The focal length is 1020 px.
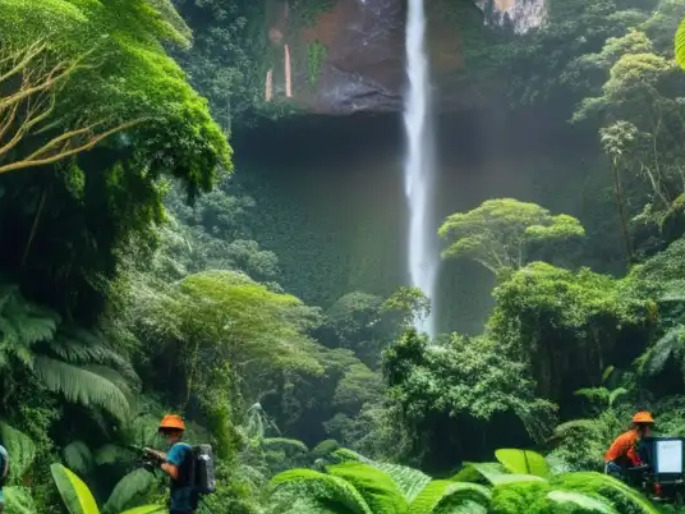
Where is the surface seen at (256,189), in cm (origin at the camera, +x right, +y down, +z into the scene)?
(-341, -263, 4057)

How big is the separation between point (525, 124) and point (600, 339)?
18.2m

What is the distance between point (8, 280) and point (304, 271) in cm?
2403

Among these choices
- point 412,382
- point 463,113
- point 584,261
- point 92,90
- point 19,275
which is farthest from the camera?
point 463,113

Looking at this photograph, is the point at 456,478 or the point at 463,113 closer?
the point at 456,478

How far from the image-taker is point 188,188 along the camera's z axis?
15.0m

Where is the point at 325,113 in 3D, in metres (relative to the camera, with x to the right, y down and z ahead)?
(-0.66, -5.42, 39.17)

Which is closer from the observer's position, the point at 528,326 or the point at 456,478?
the point at 456,478

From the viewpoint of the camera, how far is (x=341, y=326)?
121 feet

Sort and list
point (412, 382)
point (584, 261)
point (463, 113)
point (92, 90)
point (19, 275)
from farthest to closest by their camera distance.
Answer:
point (463, 113), point (584, 261), point (412, 382), point (19, 275), point (92, 90)

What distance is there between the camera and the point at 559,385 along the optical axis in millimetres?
21938

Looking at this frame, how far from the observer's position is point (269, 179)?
134ft

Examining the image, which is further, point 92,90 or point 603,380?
point 603,380

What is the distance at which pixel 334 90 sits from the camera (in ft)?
128

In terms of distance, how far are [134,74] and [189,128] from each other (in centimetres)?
105

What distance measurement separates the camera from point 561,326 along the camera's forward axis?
2161 centimetres

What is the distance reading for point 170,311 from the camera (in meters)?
19.0

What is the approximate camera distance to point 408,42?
39.6 metres

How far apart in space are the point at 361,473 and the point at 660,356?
1240 centimetres

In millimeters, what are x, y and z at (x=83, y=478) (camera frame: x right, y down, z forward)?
(-3850, 3296, 14981)

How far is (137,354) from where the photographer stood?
18378mm

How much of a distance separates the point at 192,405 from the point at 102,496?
425cm

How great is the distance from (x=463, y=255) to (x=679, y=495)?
80.7 feet
